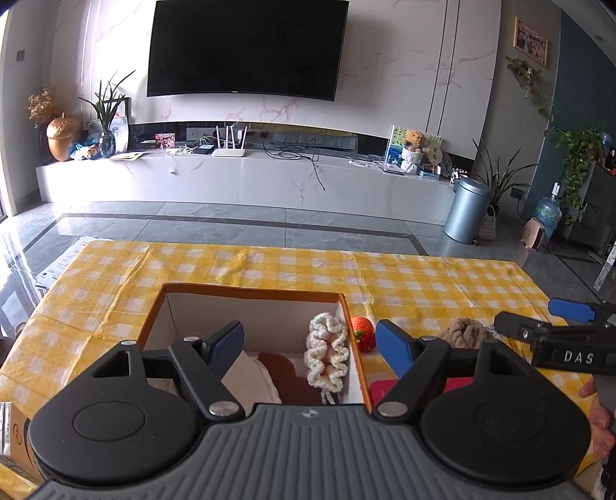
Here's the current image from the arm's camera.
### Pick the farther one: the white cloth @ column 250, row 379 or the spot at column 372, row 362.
the spot at column 372, row 362

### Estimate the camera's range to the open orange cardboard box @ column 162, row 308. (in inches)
11.3 inches

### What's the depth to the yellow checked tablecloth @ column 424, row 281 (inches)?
21.9 inches

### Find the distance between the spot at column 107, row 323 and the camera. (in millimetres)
354 millimetres

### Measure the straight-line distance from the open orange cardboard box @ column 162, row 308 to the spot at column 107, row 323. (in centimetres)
16.7 centimetres

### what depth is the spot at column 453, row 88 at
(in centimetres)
155.0 centimetres

